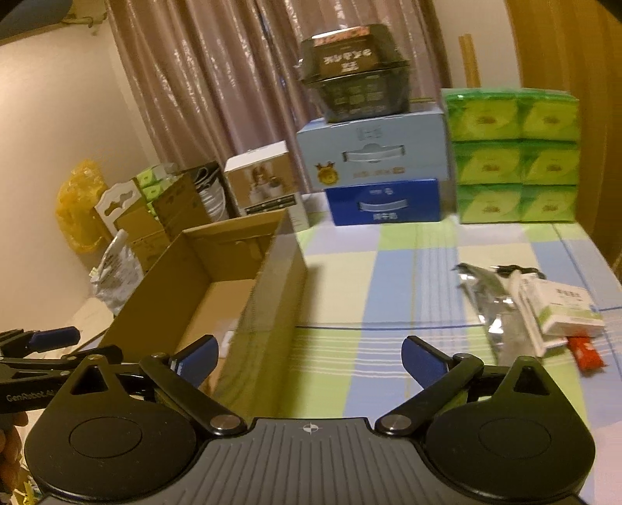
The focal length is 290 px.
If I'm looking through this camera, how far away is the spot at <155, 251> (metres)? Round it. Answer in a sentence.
The camera is separated from the spot at <155, 251> by 1.17m.

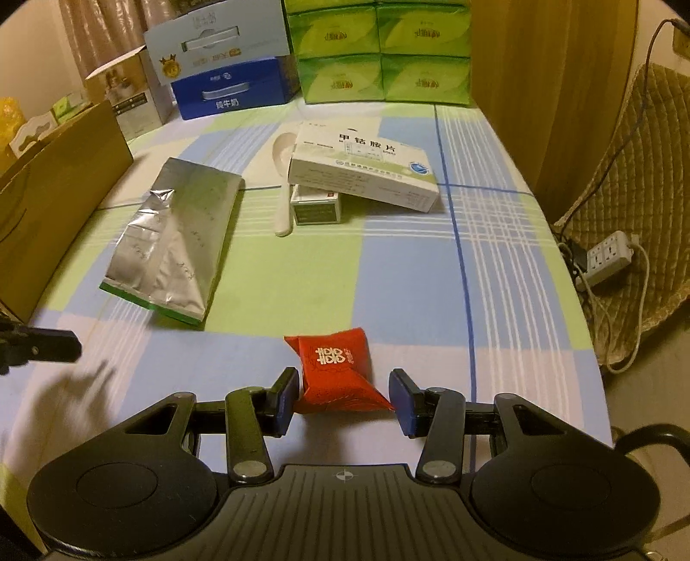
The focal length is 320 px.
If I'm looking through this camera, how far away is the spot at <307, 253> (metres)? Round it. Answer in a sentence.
The camera is separated from the spot at <307, 253> by 0.25m.

